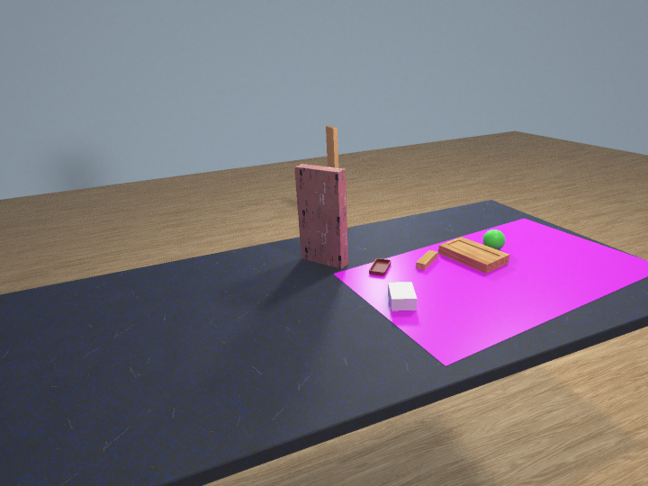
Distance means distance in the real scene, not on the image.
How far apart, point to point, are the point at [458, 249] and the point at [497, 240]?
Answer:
105 mm
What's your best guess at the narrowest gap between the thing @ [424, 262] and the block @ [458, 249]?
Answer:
20 mm
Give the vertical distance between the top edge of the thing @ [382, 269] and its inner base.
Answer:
8 mm
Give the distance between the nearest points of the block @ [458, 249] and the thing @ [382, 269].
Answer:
143 mm
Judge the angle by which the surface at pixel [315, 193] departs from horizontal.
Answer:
90 deg
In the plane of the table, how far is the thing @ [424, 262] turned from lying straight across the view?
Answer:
55 deg
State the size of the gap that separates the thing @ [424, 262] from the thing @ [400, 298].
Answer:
121 mm
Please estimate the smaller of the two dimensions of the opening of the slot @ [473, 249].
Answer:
45 mm
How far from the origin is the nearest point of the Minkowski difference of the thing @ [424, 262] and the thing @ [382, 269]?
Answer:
64 mm
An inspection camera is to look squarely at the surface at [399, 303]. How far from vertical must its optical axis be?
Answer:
89 deg
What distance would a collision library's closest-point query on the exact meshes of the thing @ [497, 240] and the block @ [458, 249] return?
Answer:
9 mm
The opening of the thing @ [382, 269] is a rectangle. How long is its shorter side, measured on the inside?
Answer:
35 mm
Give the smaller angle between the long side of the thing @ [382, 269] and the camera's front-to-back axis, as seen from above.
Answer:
23 deg
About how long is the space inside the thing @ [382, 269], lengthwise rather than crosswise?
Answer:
68 mm
